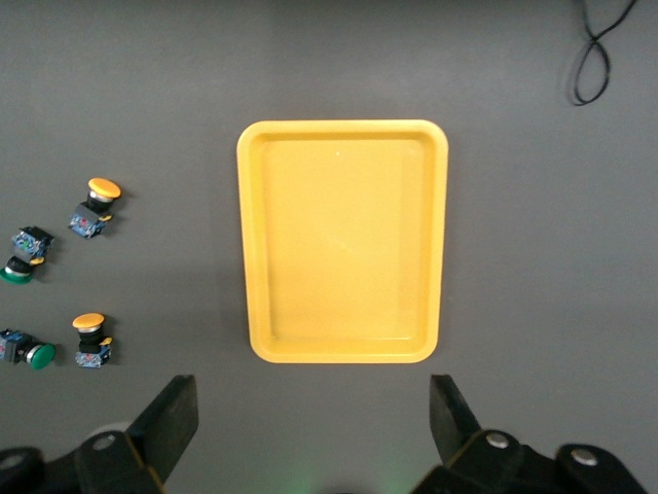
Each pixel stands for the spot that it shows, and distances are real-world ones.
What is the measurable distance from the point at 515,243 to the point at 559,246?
6.2 cm

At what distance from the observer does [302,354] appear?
0.577 m

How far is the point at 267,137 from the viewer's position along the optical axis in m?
0.511

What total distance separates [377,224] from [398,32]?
244mm

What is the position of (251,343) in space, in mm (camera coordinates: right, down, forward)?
(-116, 136, 573)

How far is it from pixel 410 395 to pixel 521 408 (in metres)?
0.174

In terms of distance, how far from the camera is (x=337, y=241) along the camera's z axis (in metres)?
0.557

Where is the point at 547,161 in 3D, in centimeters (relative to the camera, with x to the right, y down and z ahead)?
(28.6, -11.6, 52.4)

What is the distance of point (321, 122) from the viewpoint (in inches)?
19.59

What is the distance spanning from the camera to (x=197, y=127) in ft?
1.734

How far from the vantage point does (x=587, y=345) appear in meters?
0.584

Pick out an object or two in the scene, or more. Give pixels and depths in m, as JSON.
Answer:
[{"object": "yellow tray", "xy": [342, 126], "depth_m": 0.498}]

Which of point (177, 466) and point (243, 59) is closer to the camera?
point (243, 59)

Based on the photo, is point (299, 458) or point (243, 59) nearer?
point (243, 59)

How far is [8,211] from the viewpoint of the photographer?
0.565 m

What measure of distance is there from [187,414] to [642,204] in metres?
0.624

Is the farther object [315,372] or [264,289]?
[315,372]

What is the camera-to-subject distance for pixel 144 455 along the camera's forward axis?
11.2 cm
